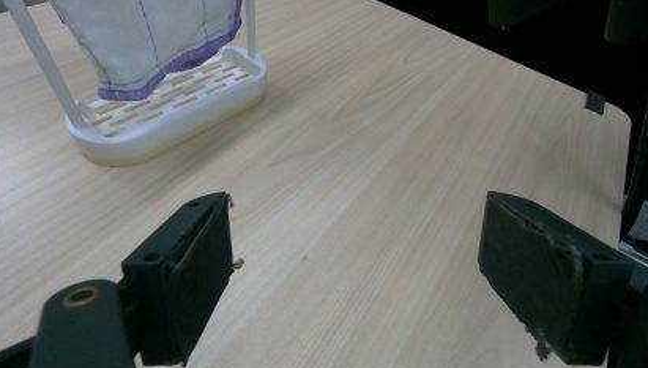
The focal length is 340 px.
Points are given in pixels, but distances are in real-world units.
Prompt: how far the point at <262, 207> from the point at <210, 240>
Response: Roughly 0.163 m in a straight line.

Prompt: Find the rack. Give the pixel, then the depth in m. Not visible? Then just say n/a.
Response: <175, 116>, 0.257 m

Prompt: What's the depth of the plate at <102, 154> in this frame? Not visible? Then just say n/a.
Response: n/a

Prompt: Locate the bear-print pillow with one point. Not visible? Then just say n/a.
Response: n/a

